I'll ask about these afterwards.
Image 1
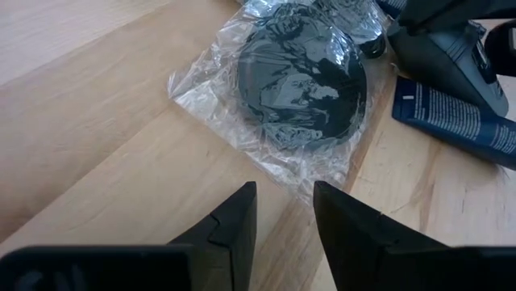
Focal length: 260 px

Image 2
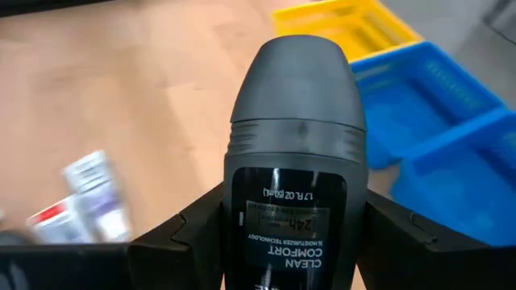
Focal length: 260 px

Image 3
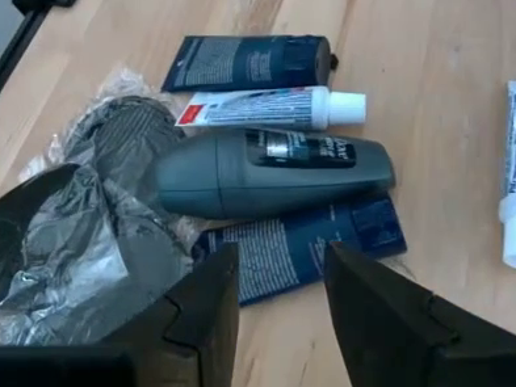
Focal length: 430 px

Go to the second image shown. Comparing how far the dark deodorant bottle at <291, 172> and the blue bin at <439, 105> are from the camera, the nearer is the dark deodorant bottle.
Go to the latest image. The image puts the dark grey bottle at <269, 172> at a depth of 7.4 in.
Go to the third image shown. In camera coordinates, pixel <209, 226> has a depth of 8.7 in.
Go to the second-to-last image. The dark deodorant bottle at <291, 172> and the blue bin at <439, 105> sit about 12.6 in from each other.
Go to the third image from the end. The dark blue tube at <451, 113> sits 6.8 in from the camera.
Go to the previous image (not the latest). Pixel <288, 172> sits 2.9 in from the camera.
